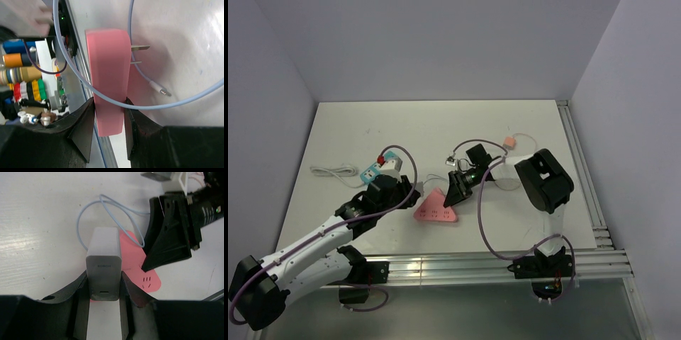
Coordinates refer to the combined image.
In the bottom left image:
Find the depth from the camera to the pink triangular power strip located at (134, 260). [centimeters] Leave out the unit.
24.0

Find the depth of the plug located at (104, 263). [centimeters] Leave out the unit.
10.9

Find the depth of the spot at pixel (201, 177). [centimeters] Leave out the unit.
40.5

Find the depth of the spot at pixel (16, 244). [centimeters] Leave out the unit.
20.9

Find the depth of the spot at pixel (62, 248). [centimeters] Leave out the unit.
23.7

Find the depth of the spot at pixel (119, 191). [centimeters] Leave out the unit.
28.7

